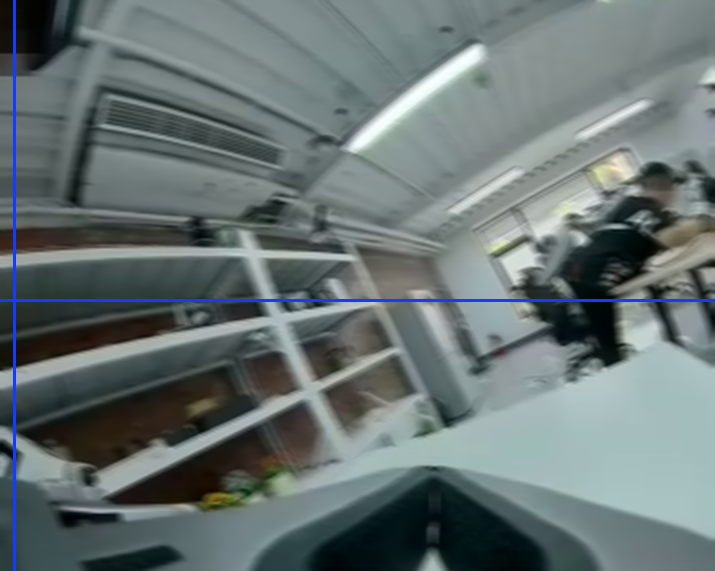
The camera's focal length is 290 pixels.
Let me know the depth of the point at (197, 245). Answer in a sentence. It's roughly 1.59 metres from the lens.
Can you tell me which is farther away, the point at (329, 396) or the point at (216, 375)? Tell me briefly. The point at (329, 396), by depth.
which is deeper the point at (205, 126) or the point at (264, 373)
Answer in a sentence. The point at (264, 373) is more distant.
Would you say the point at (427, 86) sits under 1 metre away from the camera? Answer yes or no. No
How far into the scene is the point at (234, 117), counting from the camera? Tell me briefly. Roughly 2.01 metres.
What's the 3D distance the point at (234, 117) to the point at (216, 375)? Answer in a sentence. It comes to 1.79 metres.
